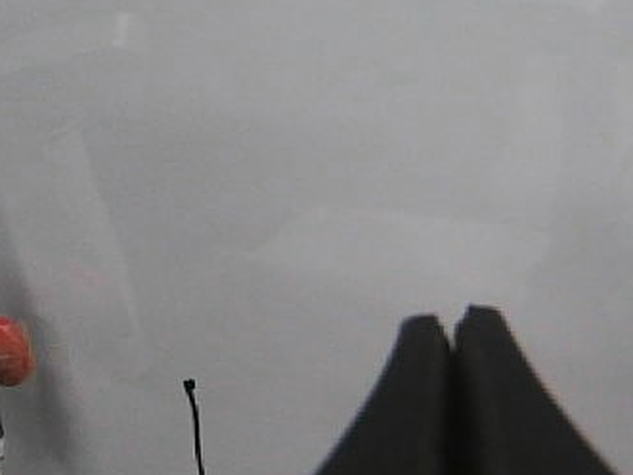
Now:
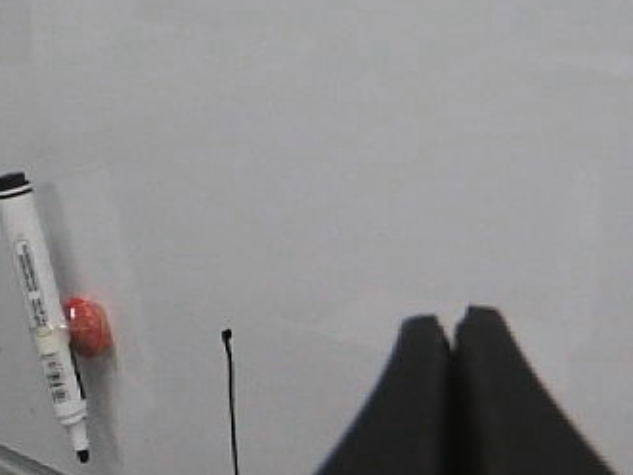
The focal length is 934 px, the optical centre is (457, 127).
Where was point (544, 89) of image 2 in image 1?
[585, 175]
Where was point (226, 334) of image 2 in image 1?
[189, 383]
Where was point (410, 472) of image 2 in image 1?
on the gripper
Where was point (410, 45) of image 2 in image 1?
[414, 105]
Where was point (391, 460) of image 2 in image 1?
on the gripper
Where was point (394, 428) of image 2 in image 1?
on the gripper
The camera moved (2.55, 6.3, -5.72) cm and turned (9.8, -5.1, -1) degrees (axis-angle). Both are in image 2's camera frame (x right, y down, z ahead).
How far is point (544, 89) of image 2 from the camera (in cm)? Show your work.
Match in image 1: (585, 175)
Lens distortion: small
Corrected for the turn = (585, 175) rotated by (-9.8, 5.1, 1) degrees = (673, 344)
Parallax in y = 344 - 89 = 255 px
Pixels from centre = 344 - 127 = 217 px
Depth = (focal length * move down - pixels from centre * move ahead) / parallax = (934 * 6.3 - 217 * (-5.72)) / 255 = (5884.2 - (-1241.24)) / 255 = 7125.44 / 255 = 27.9 cm
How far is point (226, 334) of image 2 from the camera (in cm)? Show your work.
Match in image 1: (189, 383)
Lens distortion: small
Corrected for the turn = (189, 383) rotated by (-9.8, 5.1, 1) degrees = (257, 553)
Parallax in y = 553 - 334 = 219 px
Pixels from centre = 553 - 127 = 426 px
Depth = (focal length * move down - pixels from centre * move ahead) / parallax = (934 * 6.3 - 426 * (-5.72)) / 219 = (5884.2 - (-2436.72)) / 219 = 8320.92 / 219 = 38.0 cm
